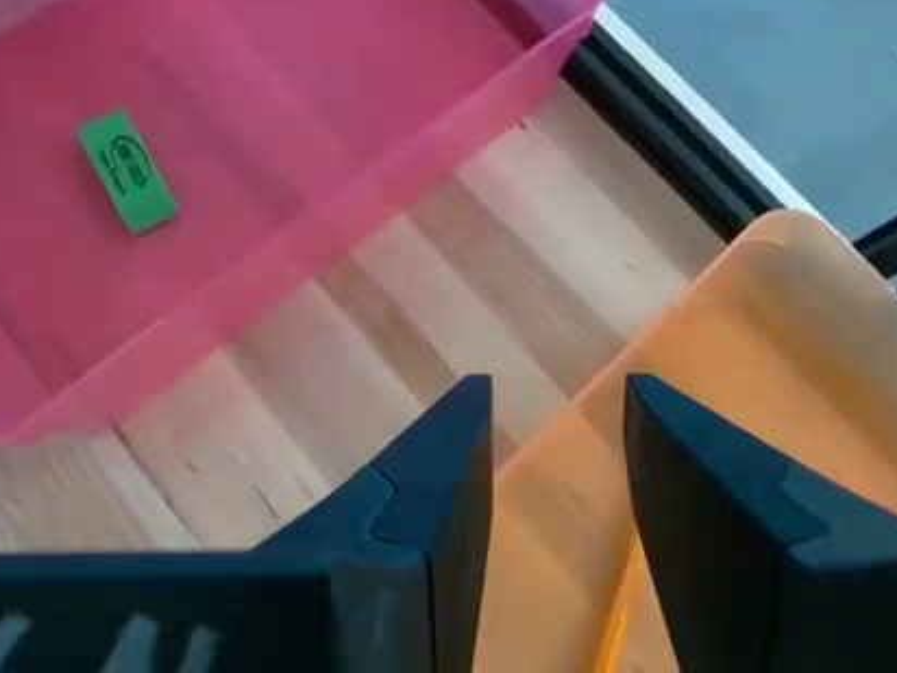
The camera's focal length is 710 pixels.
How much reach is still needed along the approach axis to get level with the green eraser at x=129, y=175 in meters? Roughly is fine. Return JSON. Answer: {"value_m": 0.17}
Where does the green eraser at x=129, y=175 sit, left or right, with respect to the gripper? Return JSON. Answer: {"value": "left"}
